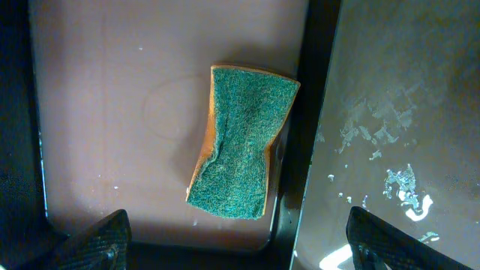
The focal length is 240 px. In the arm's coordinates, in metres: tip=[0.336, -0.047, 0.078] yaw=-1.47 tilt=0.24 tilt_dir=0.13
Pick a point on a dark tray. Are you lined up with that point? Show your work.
Dark tray: pixel (28, 237)
Going straight down, the gripper lands at: (240, 171)
Offset right in the image ≈ -0.147 m
Offset up in the image ≈ -0.054 m
Image right, in the arm's axes = (cos(yaw), sin(yaw)) = (cos(-1.47), sin(-1.47)) = (0.101, -0.995)
Image up, in the arm's axes = (-sin(yaw), cos(yaw)) = (0.995, 0.101)
Move = offset right × image right + offset up × image up = -0.147 × (0.101, -0.995) + (-0.054) × (0.995, 0.101) = (-0.069, 0.141) m
Goal = tip + move = (0.336, -0.047) + (-0.069, 0.141) = (0.267, 0.094) m
Distance to move = √((-0.069)² + 0.141²) = 0.157 m
Lined up (within 0.02 m)? 0.157 ≥ 0.02, so no
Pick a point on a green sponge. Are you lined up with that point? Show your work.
Green sponge: pixel (252, 94)
Going straight down, the gripper lands at: (240, 171)
Offset right in the image ≈ 0.007 m
Offset up in the image ≈ 0.047 m
Image right, in the arm's axes = (cos(yaw), sin(yaw)) = (cos(-1.47), sin(-1.47)) = (0.101, -0.995)
Image up, in the arm's axes = (-sin(yaw), cos(yaw)) = (0.995, 0.101)
Move = offset right × image right + offset up × image up = 0.007 × (0.101, -0.995) + 0.047 × (0.995, 0.101) = (0.047, -0.002) m
Goal = tip + move = (0.336, -0.047) + (0.047, -0.002) = (0.383, -0.049) m
Distance to move = √(0.047² + (-0.002)²) = 0.047 m
Lined up (within 0.02 m)? 0.047 ≥ 0.02, so no
